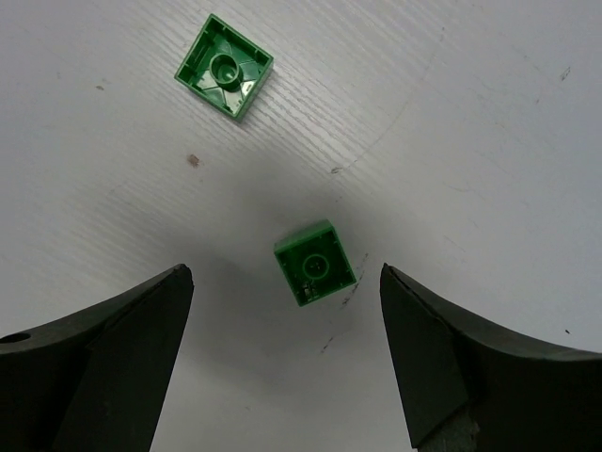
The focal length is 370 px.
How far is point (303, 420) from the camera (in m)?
0.229
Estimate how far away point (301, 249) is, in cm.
18.4
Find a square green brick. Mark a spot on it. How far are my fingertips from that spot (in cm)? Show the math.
Where the fingertips would meet: pixel (285, 272), depth ≈ 14.9 cm
Square green brick: pixel (224, 68), depth ≈ 17.2 cm
Forward = object depth − fingertip depth = 17.2 − 14.9 = 2.3 cm
Right of the fingertips ≈ -3.0 cm
Down from the fingertips ≈ -9.3 cm
Total distance = √(forward² + right² + down²) = √(2.3² + (-3.0)² + (-9.3)²) = 10.0 cm
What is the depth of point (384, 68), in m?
0.186
